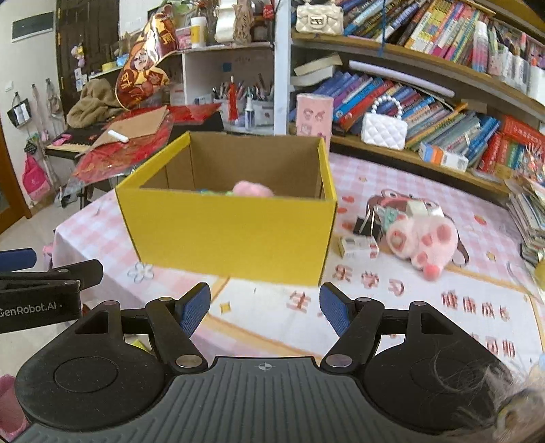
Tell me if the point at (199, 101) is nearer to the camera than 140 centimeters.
Yes
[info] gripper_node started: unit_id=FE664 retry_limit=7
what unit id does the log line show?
the log line shows unit id FE664.
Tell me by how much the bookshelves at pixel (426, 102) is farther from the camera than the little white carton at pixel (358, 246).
~19.7 centimeters
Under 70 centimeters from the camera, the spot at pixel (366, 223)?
Yes
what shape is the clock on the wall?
round
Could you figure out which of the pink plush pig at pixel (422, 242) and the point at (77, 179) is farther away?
The point at (77, 179)
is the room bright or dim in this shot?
the room is bright and evenly lit.
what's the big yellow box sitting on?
it's sitting on a table covered with a patterned tablecloth.
